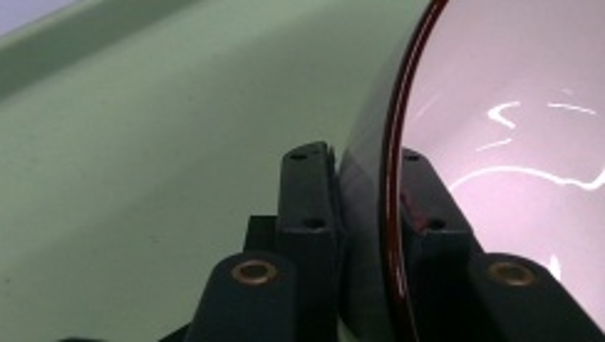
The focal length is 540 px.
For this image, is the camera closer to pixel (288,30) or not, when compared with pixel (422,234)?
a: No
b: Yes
a

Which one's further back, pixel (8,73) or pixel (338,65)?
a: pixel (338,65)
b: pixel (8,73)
a

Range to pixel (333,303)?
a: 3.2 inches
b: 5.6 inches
a

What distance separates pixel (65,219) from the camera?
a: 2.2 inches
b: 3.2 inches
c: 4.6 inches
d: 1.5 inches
c

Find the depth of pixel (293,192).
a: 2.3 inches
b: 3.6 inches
b

